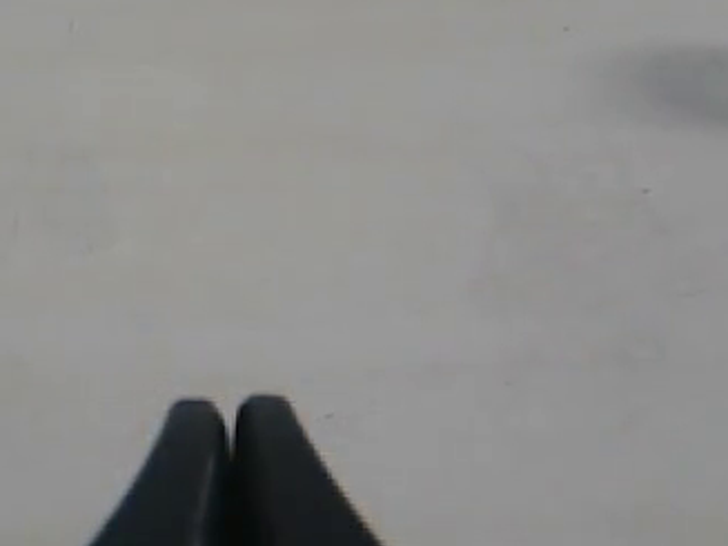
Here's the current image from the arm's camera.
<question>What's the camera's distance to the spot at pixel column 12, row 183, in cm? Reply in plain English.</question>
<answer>Relative to the camera, the spot at pixel column 12, row 183 sits at a depth of 44.2 centimetres.</answer>
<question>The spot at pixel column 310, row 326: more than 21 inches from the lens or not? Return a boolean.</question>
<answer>false</answer>
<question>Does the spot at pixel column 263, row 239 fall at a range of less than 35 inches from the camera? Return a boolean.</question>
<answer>true</answer>
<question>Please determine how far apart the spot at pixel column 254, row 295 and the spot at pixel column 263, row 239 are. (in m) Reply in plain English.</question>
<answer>Between the spot at pixel column 254, row 295 and the spot at pixel column 263, row 239, the distance is 0.033 metres.</answer>
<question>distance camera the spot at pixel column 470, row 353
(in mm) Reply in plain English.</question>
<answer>The camera is separated from the spot at pixel column 470, row 353 by 379 millimetres.</answer>
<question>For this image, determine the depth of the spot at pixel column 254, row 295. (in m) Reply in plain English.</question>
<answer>The spot at pixel column 254, row 295 sits 0.396 metres from the camera.</answer>
